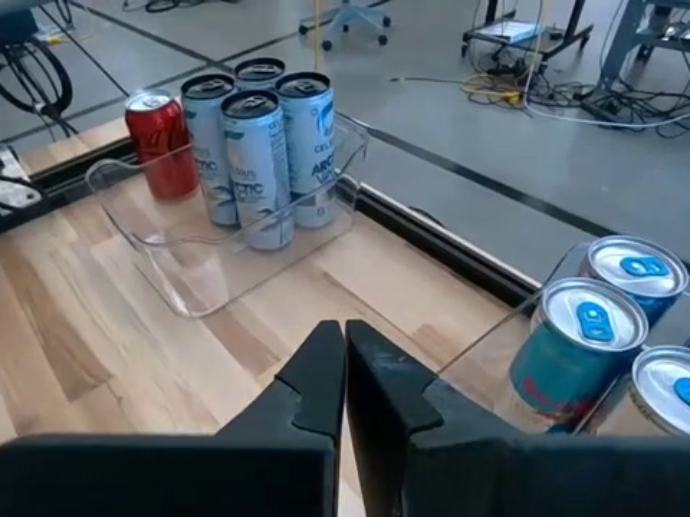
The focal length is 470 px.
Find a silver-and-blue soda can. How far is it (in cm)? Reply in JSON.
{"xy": [304, 88], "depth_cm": 44.0}
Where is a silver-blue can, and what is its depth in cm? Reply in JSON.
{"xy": [204, 91], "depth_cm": 45.3}
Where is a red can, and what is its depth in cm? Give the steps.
Position in the image: (155, 124)
Edge pixels: (147, 89), (173, 198)
Size in pixels = sqrt((173 - 147)^2 + (198 - 89)^2) = 112 px
Physical size ≈ 13.1 cm
Depth = focal length * physical size / size in pixels = 470 * 13.1 / 112 = 55.0 cm
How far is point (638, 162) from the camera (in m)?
2.011
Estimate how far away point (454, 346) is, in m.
0.407
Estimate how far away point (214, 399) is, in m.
0.386
